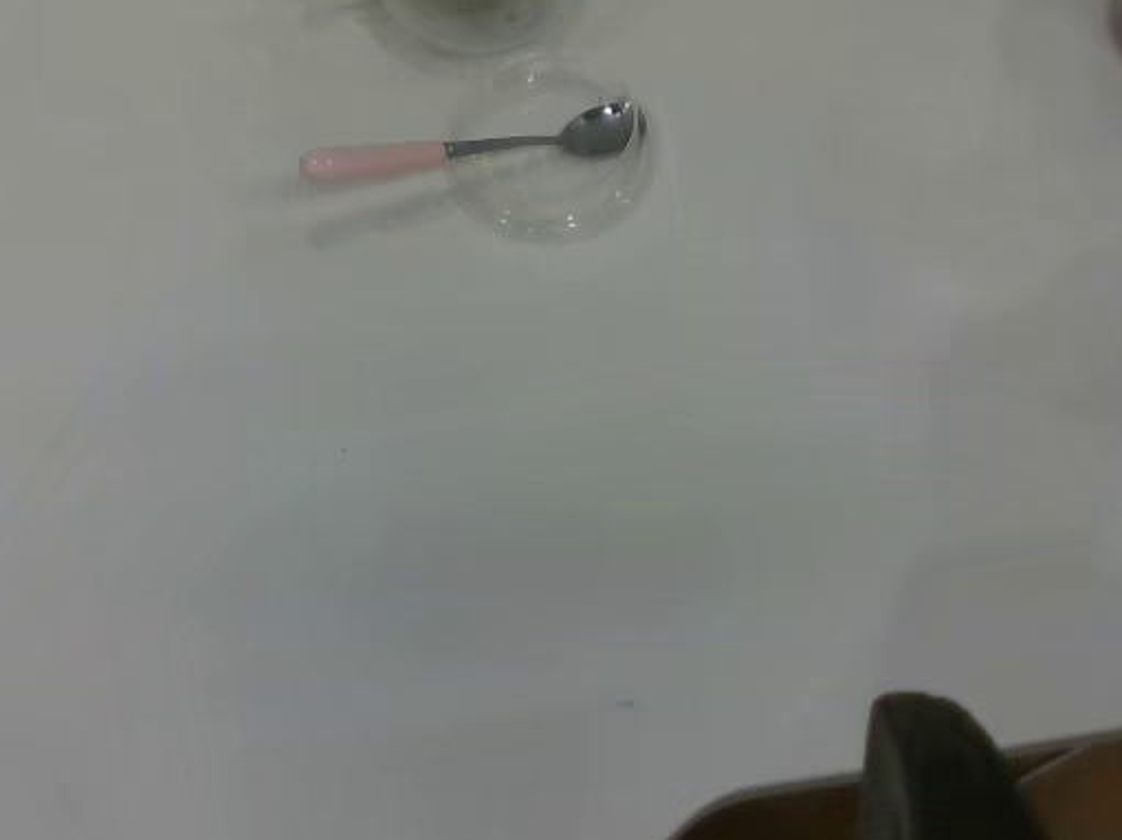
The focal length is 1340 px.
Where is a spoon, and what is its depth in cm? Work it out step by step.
Location: (599, 135)
Endpoints: (306, 178), (634, 124)
Size in the image = √((634 − 306)² + (178 − 124)²) = 332 px
True size ≈ 14.1 cm
Distance from the camera = focal length × true size / size in the image = 1340 × 14.1 / 332 = 56.9 cm
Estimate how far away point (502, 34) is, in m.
0.60
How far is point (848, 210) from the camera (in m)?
0.56
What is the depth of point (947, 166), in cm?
56.7
